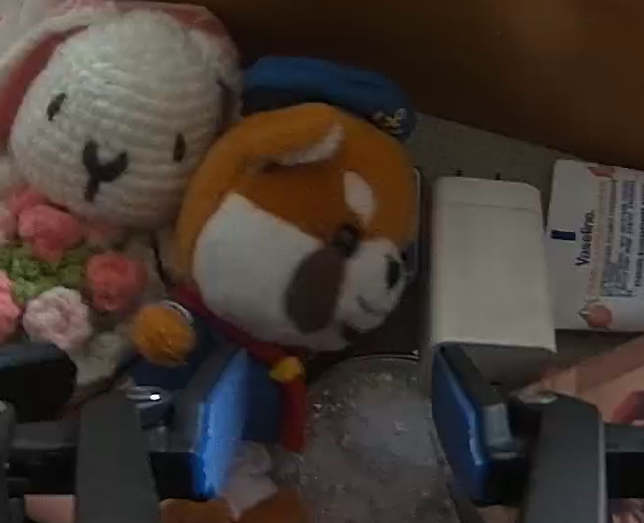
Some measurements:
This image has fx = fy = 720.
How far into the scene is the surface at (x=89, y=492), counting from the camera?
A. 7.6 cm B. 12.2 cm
A
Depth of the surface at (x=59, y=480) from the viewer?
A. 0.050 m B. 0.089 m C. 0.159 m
B
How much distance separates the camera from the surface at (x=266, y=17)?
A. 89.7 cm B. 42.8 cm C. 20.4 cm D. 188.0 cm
C
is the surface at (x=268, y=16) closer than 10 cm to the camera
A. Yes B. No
B
